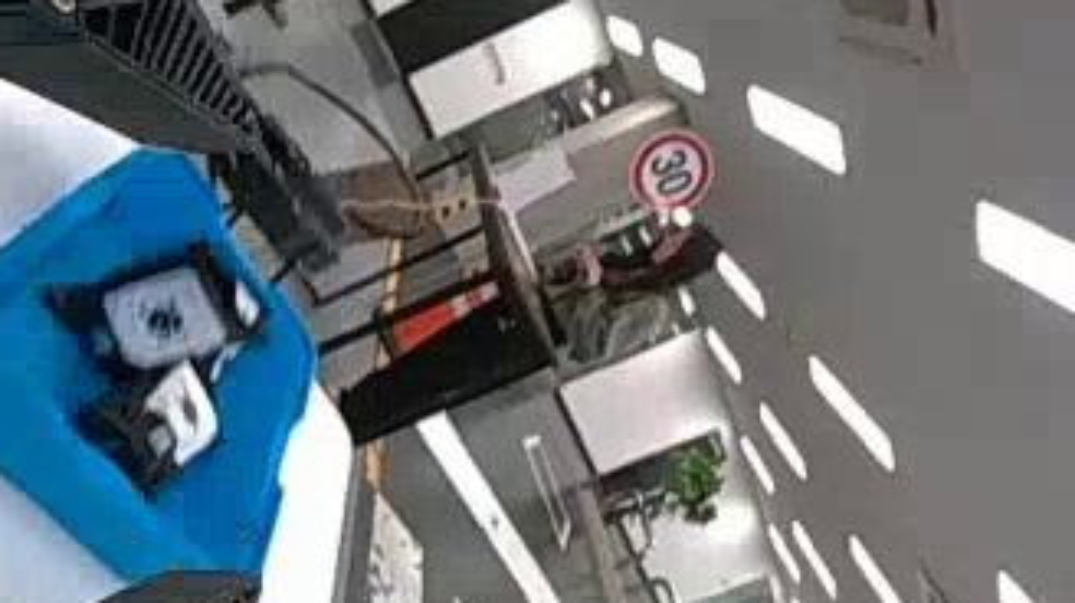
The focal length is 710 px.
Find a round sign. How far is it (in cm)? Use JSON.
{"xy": [673, 165], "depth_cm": 387.9}
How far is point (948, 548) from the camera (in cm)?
439.0
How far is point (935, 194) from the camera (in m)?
3.10
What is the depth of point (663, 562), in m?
7.36
